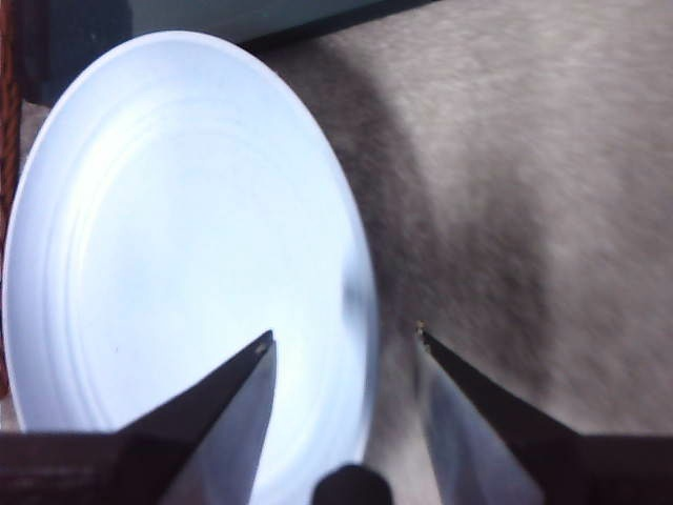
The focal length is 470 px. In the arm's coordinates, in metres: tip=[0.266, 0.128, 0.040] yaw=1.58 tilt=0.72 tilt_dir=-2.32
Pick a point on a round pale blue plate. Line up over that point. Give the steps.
Round pale blue plate: at (157, 263)
Going straight down, the gripper lands at: (373, 359)
Offset right in the image ~ -0.107 m
Offset up in the image ~ 0.031 m
Image right, in the arm's axes = (cos(yaw), sin(yaw)) = (cos(1.58), sin(1.58)) = (-0.009, 1.000)
Image up, in the arm's axes = (-sin(yaw), cos(yaw)) = (-1.000, -0.009)
Move = offset right * image right + offset up * image up = -0.107 * (-0.009, 1.000) + 0.031 * (-1.000, -0.009) = (-0.030, -0.107) m
Target = tip + move = (0.266, 0.128) + (-0.030, -0.107) = (0.236, 0.021) m
Length of the move = sqrt((-0.030)**2 + (-0.107)**2) = 0.111 m
Lined up to begin with (within 0.02 m)? 0.111 >= 0.02, so no
